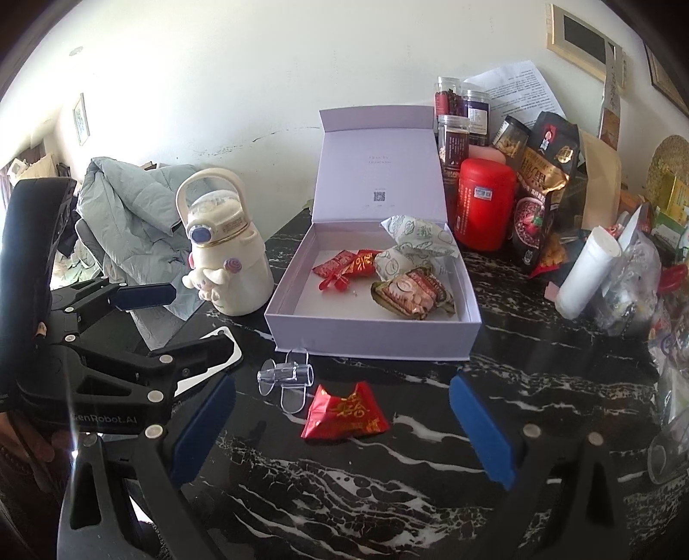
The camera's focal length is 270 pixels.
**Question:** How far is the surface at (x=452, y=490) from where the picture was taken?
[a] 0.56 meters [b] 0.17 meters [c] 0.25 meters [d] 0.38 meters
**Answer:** b

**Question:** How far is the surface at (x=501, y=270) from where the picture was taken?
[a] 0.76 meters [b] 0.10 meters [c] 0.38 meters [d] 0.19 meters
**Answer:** c

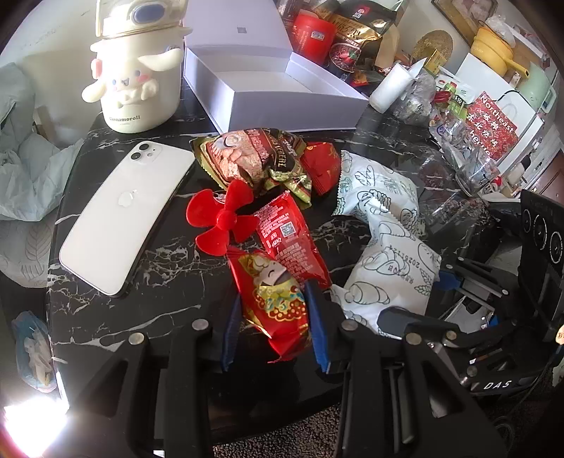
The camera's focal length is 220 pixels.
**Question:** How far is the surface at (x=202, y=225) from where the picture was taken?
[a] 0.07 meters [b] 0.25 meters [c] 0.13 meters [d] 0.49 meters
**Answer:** c

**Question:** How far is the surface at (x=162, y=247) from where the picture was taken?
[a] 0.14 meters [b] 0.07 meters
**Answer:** a

